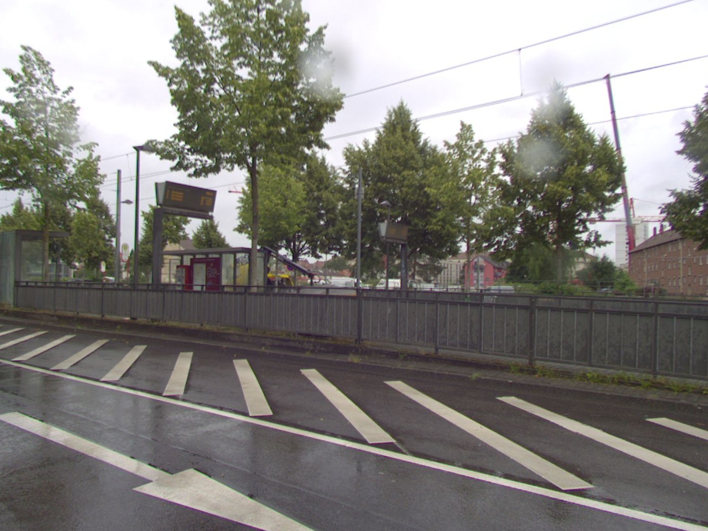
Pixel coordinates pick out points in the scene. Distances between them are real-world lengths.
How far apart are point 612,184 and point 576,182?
9.58ft

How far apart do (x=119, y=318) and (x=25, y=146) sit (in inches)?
276

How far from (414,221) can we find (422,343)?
82.1 ft

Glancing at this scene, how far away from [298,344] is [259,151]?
12.2 ft

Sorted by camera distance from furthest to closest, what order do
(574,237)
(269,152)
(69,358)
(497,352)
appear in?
(574,237) > (269,152) > (69,358) > (497,352)

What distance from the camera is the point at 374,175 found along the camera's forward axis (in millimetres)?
33859

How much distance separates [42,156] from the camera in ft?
53.1

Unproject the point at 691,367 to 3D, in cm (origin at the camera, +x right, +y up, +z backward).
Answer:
(383, -113, -650)

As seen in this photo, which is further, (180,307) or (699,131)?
(699,131)

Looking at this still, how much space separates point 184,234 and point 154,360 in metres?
20.8

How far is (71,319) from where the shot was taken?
14.7 m

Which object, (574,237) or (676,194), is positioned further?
(574,237)

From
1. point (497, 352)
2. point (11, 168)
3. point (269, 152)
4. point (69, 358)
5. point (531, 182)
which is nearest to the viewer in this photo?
point (497, 352)

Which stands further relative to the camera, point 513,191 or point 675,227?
point 513,191

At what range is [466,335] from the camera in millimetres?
8076

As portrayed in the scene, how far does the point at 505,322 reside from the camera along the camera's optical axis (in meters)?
7.78

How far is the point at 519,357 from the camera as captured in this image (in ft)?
25.0

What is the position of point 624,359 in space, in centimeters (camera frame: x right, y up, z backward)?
(330, -112, -690)

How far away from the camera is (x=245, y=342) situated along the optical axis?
10.5m

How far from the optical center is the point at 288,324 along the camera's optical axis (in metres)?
10.1

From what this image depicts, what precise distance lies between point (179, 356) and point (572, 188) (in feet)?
83.3

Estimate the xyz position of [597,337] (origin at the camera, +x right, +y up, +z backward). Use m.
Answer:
(3.05, -0.89, -7.06)

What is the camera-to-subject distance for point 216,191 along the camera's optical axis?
14.3 metres
